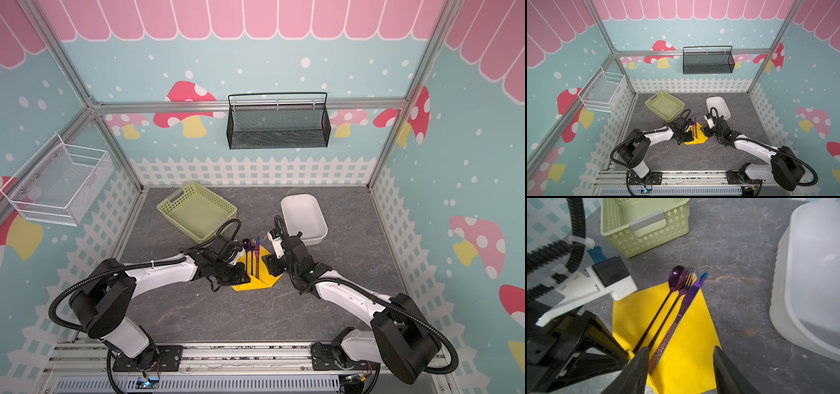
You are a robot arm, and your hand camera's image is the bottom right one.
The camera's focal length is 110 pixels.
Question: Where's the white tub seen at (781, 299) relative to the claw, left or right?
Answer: right

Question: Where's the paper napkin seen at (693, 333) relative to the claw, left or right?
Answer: right

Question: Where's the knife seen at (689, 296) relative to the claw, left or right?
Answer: right

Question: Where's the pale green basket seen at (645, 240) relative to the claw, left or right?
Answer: left

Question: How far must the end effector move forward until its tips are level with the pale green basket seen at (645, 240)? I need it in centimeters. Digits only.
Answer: 24.8

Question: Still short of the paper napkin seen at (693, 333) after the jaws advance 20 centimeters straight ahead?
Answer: No.

